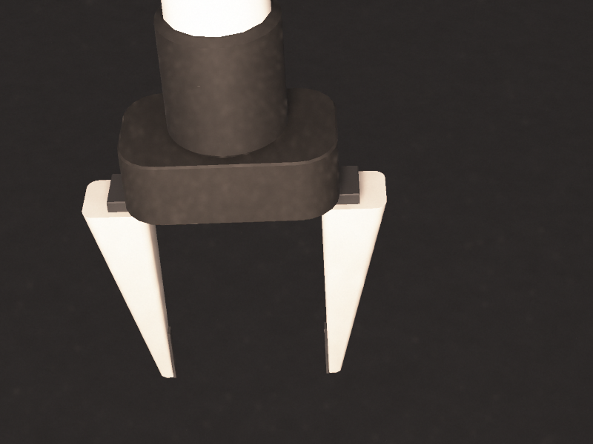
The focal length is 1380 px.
(1) Estimate the camera's range to the spot at pixel (375, 429). Use mm. Leave out the unit.
Solution: 2335
(2) How far away from the viewer does the spot at pixel (306, 206) sit? Use mm. Leave out the unit.
Solution: 603
(3) Is the separation between the spot at pixel (153, 83) and the camera under 6000 millimetres? (Y/N)
Solution: Y
(4) how far between the spot at pixel (498, 261) and the spot at pixel (306, 206)
Use mm. Leave out the unit.
Solution: 2246
(5) 940 millimetres — is the spot at pixel (222, 78) closer than that to the camera? (Y/N)
Solution: Y
(6) Figure out the depth difference between the spot at pixel (498, 261) and the closer spot at pixel (259, 117)
Use mm. Leave out the unit.
Solution: 2227
